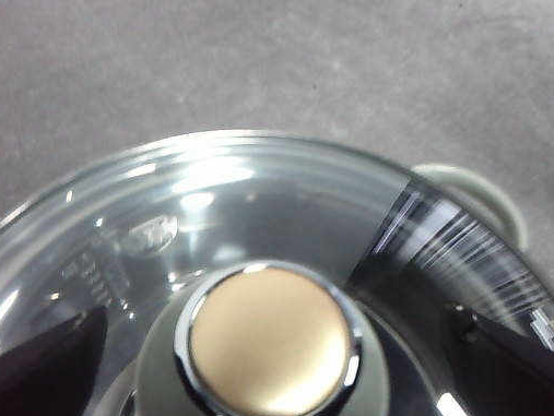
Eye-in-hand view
Which of these is closer to the viewer: the spot at 499,238 or the spot at 463,121?
The spot at 499,238 sits closer.
Using depth, how far is the spot at 133,44 from the spot at 205,152?
12.2 inches
Can you tell how far the spot at 410,99 is from the camera?
About 18.6 inches.
What's the z-distance of the spot at 205,152 from the camera?
About 9.3 inches.
Can you tell me whether the spot at 459,3 or the spot at 133,44 is closer to the camera?
The spot at 133,44, it seems.
the depth at the spot at 295,353?
Its depth is about 5.0 inches.
Measure how far the spot at 463,121 and the spot at 459,3 are from each other.
Somewhere around 7.7 inches.
